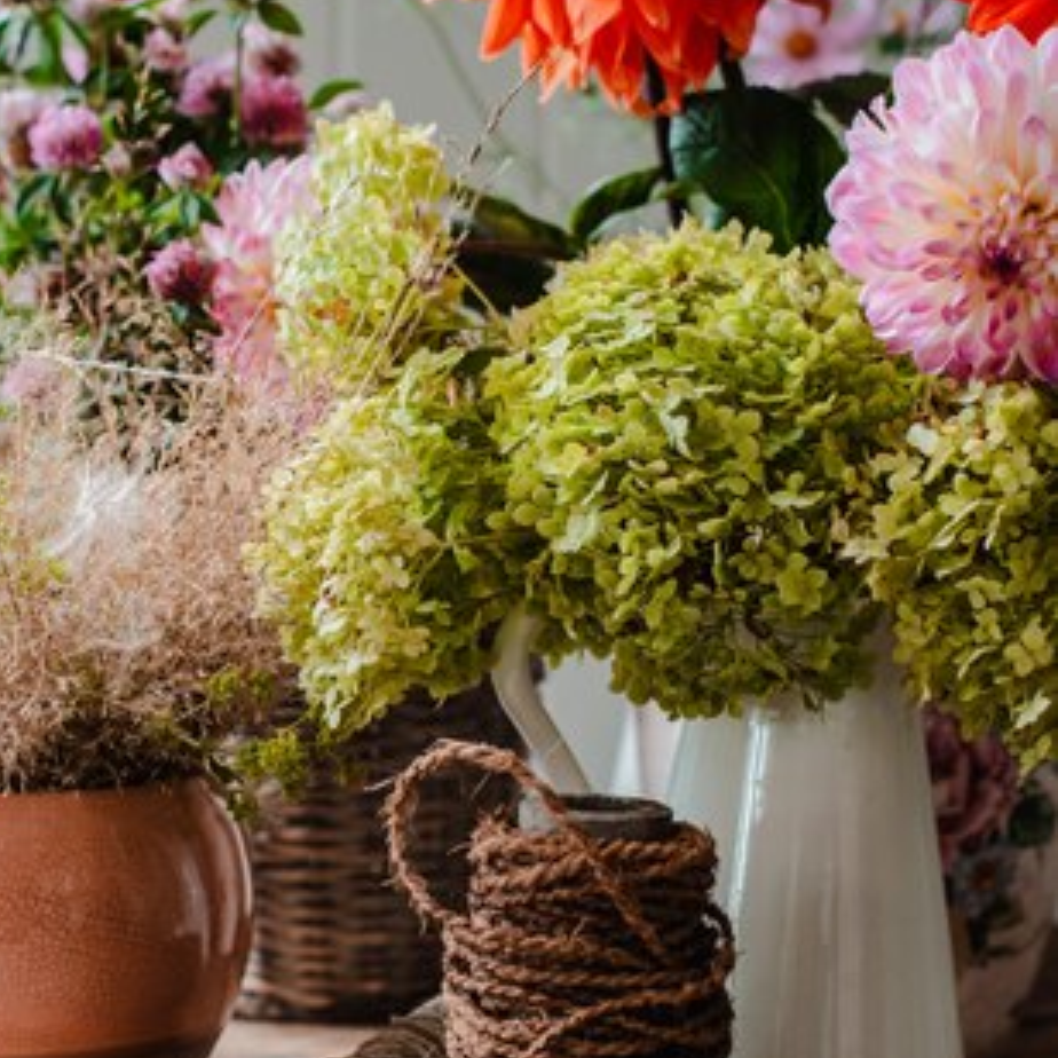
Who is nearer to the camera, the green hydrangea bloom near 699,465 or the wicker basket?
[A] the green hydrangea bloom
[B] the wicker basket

[A] the green hydrangea bloom

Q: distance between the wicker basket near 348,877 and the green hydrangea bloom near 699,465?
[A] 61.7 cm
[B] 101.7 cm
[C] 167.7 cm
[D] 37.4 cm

[D] 37.4 cm

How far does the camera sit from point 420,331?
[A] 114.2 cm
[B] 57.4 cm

[A] 114.2 cm

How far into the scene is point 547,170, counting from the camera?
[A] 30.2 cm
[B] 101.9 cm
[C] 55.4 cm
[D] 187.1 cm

[D] 187.1 cm

